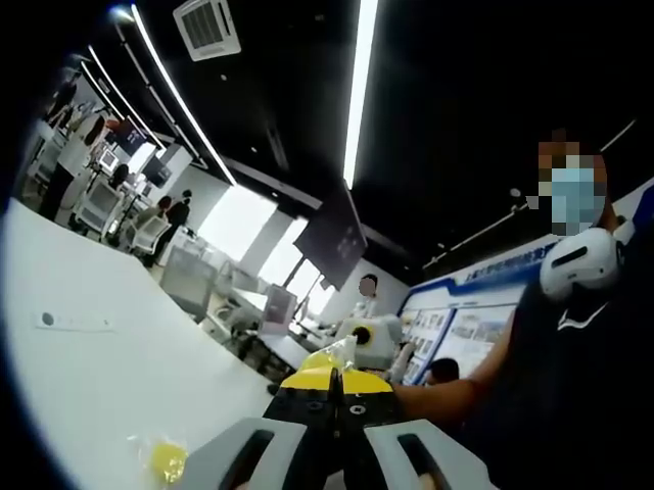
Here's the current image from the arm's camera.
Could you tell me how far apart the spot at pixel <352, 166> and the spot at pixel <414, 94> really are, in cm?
105.6

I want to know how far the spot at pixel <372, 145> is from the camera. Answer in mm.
2275

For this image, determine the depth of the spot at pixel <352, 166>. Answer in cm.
216.9

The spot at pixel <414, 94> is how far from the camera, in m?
1.384

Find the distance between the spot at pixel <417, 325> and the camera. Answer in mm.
3214

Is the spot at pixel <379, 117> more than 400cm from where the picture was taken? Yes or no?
No

